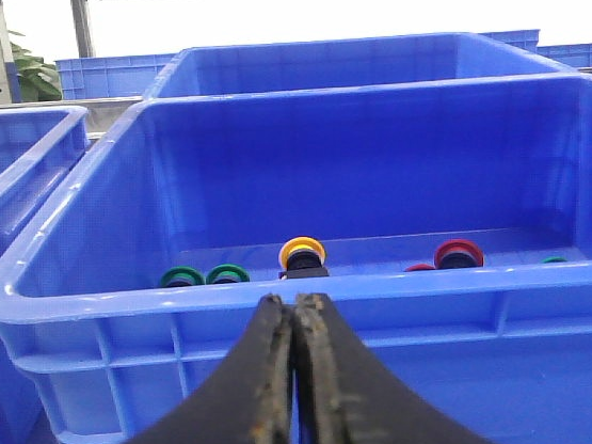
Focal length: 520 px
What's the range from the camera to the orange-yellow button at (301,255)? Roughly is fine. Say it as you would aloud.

Forty-two centimetres.

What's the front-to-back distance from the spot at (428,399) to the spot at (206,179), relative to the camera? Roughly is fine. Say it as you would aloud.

Twenty-seven centimetres.

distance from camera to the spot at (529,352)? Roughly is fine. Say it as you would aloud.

Twenty-three centimetres.

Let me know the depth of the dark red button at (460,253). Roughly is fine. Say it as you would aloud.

Forty-two centimetres.

